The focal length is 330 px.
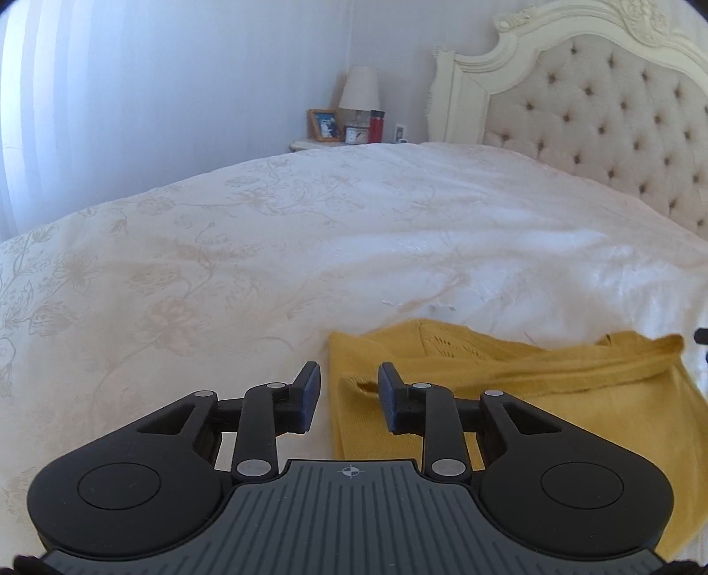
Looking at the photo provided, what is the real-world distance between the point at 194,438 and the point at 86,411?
185mm

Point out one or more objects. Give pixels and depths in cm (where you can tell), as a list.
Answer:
- white floral bedspread (266, 266): 32.5 cm
- small mustard-yellow knit garment (531, 381)
- red bottle (376, 126): 125.2 cm
- lamp (359, 91): 135.9 cm
- tufted cream headboard (598, 120): 87.3 cm

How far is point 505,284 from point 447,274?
7.3 centimetres

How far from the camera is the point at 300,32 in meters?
1.17

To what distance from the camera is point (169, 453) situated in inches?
2.33

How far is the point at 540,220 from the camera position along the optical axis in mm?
532

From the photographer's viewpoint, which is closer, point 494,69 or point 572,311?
point 572,311

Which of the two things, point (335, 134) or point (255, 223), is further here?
point (335, 134)

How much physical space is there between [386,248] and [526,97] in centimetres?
119.6

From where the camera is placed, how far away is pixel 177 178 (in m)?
1.08

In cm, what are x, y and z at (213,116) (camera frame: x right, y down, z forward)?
(-54.2, -70.3, 108.2)

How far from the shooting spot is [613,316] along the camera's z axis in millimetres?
330

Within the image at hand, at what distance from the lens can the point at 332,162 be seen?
0.62 meters

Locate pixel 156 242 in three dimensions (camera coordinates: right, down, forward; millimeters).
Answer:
(-231, -62, 339)

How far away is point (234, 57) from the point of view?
1.01 metres

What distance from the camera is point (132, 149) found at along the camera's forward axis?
88.1 cm

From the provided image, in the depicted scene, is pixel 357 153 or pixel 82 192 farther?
pixel 82 192

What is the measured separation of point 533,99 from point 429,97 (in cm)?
48.4
